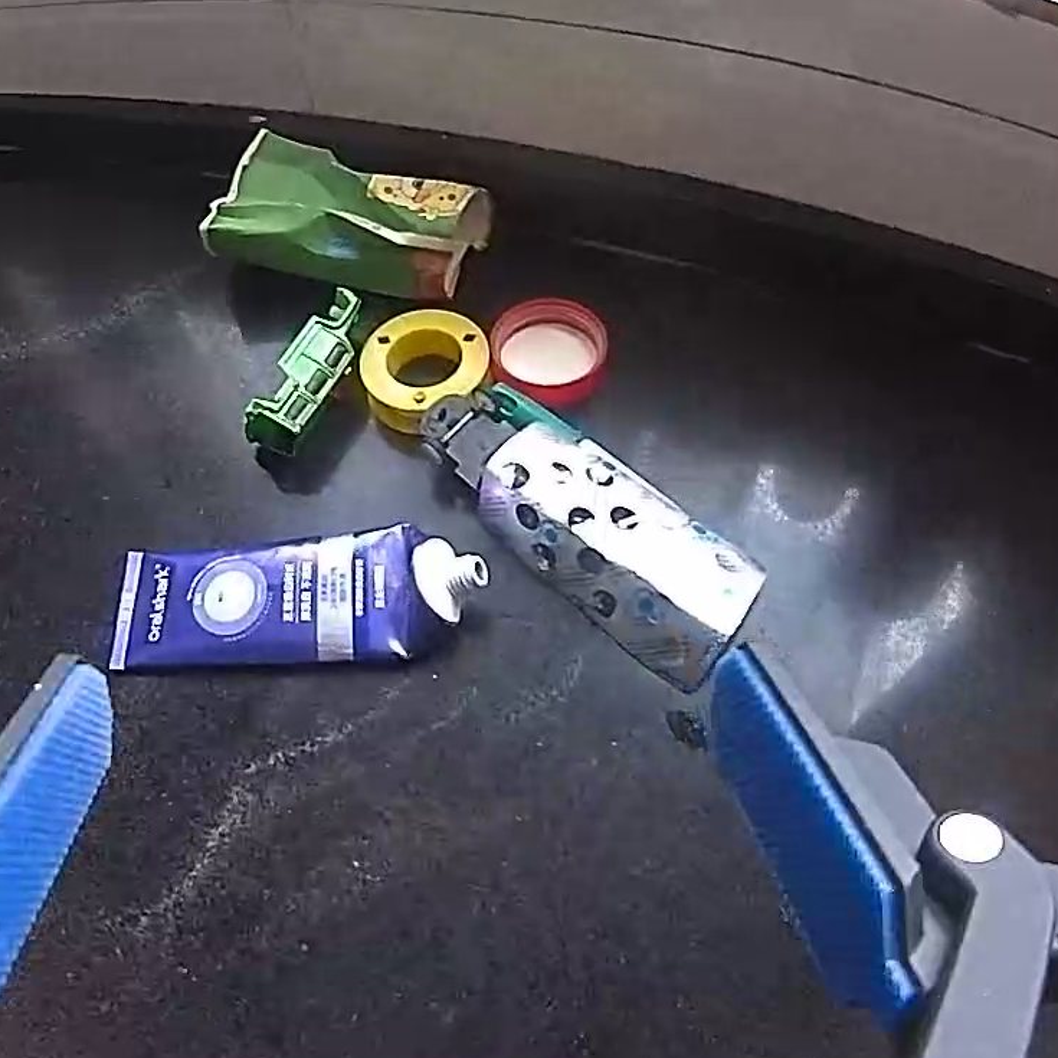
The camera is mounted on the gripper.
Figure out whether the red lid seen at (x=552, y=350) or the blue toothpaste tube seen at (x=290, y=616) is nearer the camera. the blue toothpaste tube
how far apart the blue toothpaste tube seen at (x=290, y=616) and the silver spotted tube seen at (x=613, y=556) 12.1 centimetres
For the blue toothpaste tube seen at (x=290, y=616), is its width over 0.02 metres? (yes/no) yes
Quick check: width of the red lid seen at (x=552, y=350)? 5.2 centimetres
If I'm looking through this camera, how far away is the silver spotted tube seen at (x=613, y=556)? 30.4 centimetres
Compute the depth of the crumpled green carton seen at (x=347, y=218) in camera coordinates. 40.4 centimetres
